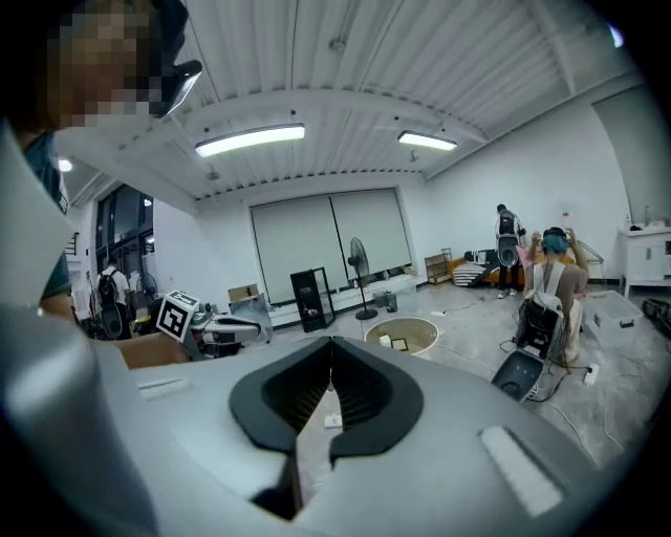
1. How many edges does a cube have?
Twelve edges
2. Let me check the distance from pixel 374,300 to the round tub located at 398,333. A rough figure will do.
Roughly 1.9 m.
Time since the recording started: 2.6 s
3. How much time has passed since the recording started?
2.6 s
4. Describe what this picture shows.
A wide-angle view from a gripper with black jaws shows a white-walled room where several people, some wearing backpacks, are among scattered equipment, with a standing fan near a window covered by blinds.
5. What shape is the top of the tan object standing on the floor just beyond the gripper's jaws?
Its top is round.
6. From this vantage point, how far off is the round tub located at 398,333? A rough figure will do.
Roughly 1.5 m.
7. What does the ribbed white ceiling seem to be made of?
Corrugated metal sheets
